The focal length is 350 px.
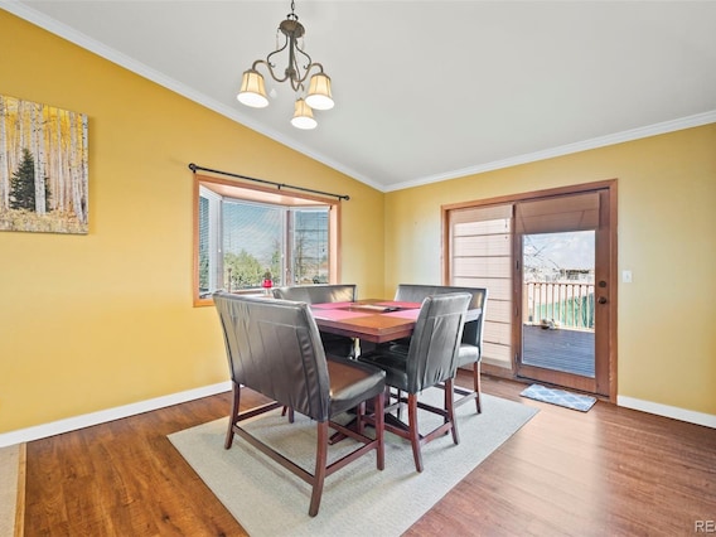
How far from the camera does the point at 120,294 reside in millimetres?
2829

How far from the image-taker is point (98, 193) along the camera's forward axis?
108 inches

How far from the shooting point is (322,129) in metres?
3.54

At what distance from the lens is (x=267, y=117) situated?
345 cm

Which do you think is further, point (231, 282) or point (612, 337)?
point (231, 282)

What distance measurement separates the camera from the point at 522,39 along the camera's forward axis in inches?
80.0

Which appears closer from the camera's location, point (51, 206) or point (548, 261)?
point (51, 206)

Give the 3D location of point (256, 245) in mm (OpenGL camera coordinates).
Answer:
(-1214, 282, -4228)

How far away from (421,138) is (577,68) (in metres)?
1.45

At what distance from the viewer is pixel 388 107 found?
298 centimetres

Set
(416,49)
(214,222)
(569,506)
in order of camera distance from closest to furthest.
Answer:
(569,506) → (416,49) → (214,222)

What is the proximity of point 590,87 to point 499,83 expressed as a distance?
0.61 metres

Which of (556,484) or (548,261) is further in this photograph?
(548,261)

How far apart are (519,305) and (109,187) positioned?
385cm

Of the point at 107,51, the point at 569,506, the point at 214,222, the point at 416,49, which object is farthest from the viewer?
the point at 214,222

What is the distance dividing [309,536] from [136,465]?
4.09ft

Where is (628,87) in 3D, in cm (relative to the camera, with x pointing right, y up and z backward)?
(185, 124, -228)

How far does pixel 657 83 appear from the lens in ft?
7.26

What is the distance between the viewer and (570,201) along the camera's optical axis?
3.16 m

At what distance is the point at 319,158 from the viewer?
13.5ft

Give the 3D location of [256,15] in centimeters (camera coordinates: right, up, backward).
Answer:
(-65, 163, -226)

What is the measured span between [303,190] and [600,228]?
3.01 metres

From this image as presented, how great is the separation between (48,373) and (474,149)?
3.99 m
